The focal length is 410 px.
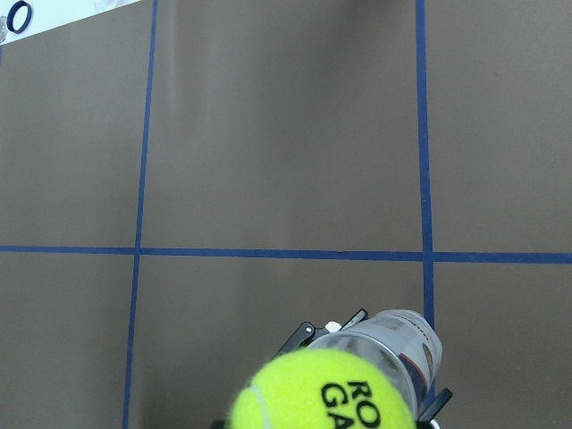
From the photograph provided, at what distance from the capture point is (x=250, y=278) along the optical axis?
506 mm

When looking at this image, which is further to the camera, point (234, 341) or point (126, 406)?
point (126, 406)

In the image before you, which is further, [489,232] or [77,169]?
[77,169]

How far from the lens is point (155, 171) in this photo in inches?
23.17

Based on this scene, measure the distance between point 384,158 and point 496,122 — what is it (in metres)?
0.115

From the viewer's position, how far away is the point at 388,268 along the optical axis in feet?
1.443

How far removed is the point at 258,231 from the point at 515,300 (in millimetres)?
284

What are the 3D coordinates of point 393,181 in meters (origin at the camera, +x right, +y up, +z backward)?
(0.117, 0.034, -0.449)

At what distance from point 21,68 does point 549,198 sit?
0.856 m

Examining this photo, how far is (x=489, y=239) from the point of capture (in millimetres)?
403

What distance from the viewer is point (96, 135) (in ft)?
2.120

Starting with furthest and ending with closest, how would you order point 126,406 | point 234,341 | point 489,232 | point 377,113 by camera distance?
point 126,406 → point 234,341 → point 377,113 → point 489,232

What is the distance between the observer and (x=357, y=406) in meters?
0.117

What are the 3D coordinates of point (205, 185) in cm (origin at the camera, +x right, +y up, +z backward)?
(-10.8, 3.7, -55.1)

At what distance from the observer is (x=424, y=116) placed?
1.454ft

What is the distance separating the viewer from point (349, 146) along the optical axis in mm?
474

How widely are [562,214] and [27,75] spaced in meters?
0.844

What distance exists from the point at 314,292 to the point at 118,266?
0.302m

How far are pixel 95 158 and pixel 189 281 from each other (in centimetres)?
26.5

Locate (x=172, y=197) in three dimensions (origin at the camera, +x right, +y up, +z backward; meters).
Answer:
(-0.157, 0.022, -0.570)

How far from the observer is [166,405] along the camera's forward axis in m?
0.534

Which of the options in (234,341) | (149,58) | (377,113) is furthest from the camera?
(149,58)

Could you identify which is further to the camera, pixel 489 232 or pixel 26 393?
pixel 26 393
